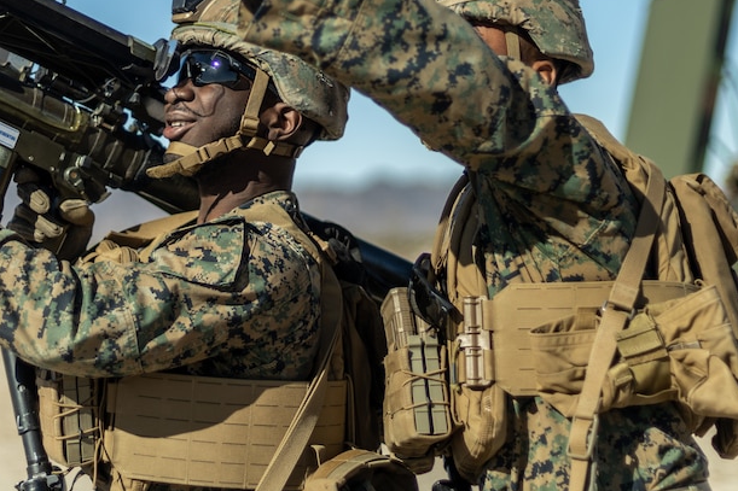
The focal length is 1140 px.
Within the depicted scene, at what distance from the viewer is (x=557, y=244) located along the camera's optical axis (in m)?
2.73

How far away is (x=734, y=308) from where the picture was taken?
110 inches

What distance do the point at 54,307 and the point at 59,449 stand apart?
64 cm

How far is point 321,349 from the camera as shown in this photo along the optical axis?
11.0 ft

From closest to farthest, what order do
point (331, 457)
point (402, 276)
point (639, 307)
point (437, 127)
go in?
point (437, 127), point (639, 307), point (331, 457), point (402, 276)

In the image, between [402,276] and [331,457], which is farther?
[402,276]

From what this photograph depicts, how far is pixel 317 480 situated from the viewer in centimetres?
310

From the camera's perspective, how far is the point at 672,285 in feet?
8.96

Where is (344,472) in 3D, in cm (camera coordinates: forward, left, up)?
(314, 7, -61)

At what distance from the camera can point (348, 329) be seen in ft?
11.5

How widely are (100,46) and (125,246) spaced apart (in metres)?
0.68

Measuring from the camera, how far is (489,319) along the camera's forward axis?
2.80 meters

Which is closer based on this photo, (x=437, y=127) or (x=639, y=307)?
(x=437, y=127)

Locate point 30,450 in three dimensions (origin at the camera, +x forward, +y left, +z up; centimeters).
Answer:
(357, 105, -64)

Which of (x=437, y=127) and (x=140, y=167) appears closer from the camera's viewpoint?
(x=437, y=127)

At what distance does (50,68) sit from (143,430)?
138cm

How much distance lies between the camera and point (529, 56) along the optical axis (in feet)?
9.69

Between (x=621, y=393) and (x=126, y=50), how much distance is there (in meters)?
2.02

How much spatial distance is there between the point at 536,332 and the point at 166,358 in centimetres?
95

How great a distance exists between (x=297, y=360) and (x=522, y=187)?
1.02 metres

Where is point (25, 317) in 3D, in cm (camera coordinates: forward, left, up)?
(281, 85, -18)

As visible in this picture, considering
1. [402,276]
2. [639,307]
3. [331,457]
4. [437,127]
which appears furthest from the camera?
[402,276]

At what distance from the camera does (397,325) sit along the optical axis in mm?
3009
